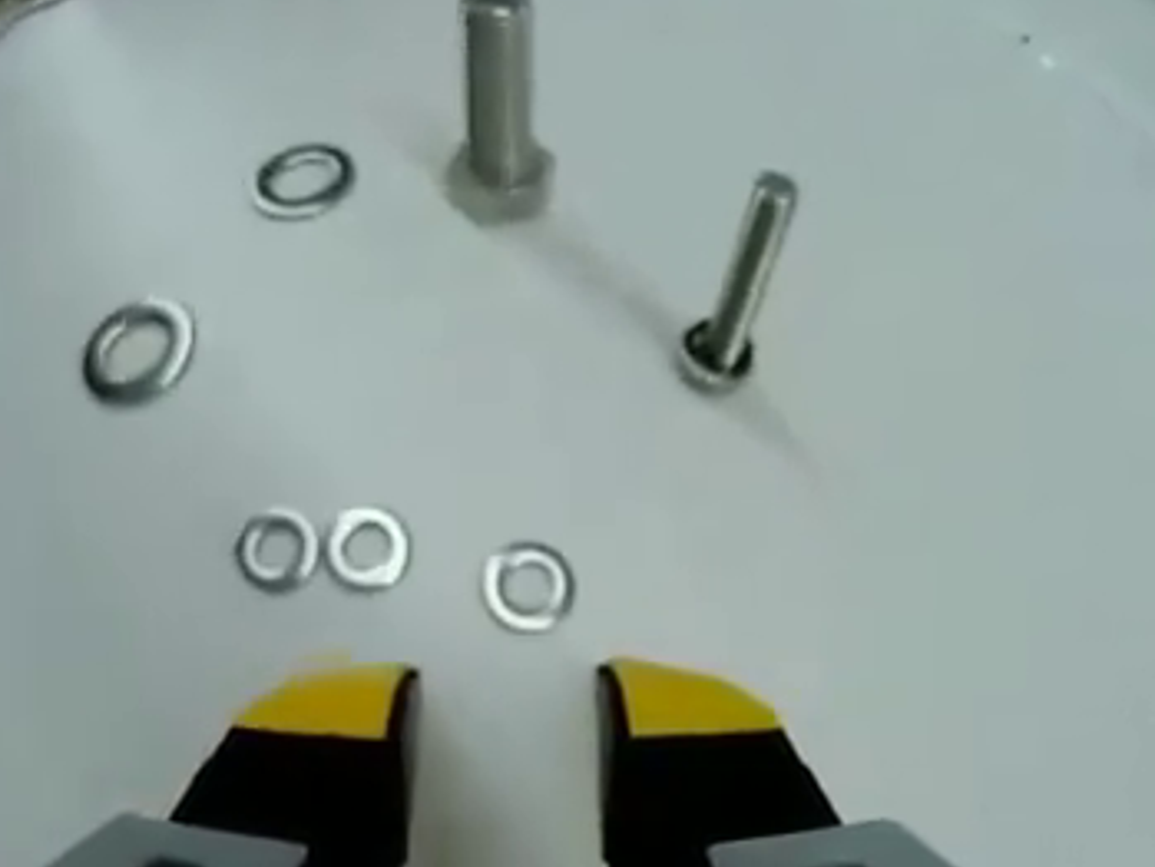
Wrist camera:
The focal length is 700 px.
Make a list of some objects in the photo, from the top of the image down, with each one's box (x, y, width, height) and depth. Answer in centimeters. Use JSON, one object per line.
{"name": "silver metal washer", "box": [255, 142, 99, 80], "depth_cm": 22.2}
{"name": "silver metal screw", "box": [678, 172, 120, 222], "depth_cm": 16.3}
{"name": "silver metal washer", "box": [83, 298, 112, 109], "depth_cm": 19.1}
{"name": "silver metal washer", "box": [235, 506, 86, 90], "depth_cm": 14.8}
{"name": "silver metal washer", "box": [483, 543, 93, 92], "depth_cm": 14.1}

